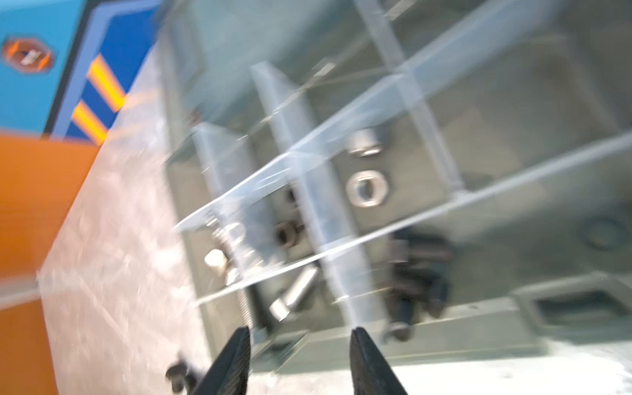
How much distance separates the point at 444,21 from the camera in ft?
0.537

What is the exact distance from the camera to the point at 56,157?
15.69 inches

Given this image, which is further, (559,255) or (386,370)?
(559,255)

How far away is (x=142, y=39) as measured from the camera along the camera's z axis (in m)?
0.323

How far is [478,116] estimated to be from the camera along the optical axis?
0.156 meters

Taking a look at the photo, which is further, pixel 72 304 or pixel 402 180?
pixel 72 304

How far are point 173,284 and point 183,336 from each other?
0.210ft

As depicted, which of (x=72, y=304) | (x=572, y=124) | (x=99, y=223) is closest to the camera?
(x=572, y=124)

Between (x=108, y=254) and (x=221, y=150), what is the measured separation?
38.8 centimetres

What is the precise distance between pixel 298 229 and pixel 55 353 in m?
0.852

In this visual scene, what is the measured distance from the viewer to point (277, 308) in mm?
202

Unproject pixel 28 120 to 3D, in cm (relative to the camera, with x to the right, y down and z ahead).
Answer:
(-41.6, -10.4, 33.0)

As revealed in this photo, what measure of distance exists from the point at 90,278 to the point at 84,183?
7.09 inches

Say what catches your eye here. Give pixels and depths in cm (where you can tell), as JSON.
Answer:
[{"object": "clear dividers", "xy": [282, 111]}, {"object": "silver bolt", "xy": [294, 294], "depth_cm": 20.3}, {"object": "silver hex nut", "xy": [367, 187], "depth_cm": 18.8}]

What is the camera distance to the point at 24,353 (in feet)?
1.962

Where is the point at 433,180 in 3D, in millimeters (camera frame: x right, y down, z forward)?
(76, -10, 168)

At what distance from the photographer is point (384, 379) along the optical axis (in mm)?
68

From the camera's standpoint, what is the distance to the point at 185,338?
0.313 m
